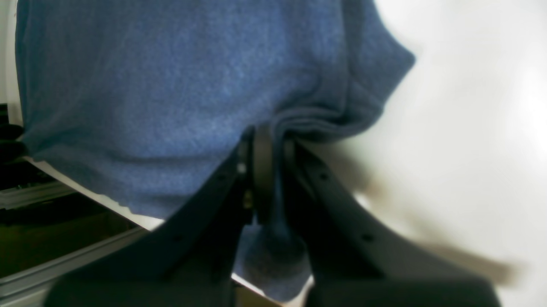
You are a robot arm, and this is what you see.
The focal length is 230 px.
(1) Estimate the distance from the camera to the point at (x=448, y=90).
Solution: about 104 mm
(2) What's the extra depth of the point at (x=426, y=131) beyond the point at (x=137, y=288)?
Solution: about 74 mm
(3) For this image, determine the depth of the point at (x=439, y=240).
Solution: about 115 mm
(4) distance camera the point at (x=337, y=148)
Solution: about 127 mm
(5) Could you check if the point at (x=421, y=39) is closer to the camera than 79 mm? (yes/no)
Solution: no
